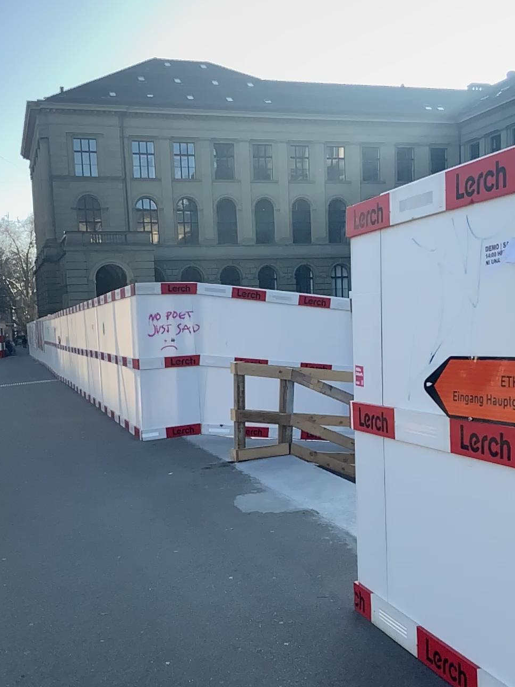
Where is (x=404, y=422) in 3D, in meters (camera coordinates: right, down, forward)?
(0.67, 0.36, 3.78)

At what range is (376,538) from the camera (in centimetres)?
412

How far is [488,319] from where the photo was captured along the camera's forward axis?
3.15 metres

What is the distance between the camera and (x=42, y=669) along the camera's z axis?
3.79 metres

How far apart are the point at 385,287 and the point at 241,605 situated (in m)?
1.92

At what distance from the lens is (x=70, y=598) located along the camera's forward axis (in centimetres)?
478

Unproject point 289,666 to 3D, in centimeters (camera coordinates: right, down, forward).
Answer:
(14, 144, 370)

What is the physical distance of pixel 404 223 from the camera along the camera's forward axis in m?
3.73

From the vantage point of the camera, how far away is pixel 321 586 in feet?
15.9

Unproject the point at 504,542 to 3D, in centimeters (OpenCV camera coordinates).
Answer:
(91, 73, 305)

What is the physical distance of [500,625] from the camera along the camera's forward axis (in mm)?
3100

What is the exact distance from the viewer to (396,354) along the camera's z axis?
3.84 meters

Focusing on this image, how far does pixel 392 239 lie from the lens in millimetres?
3828
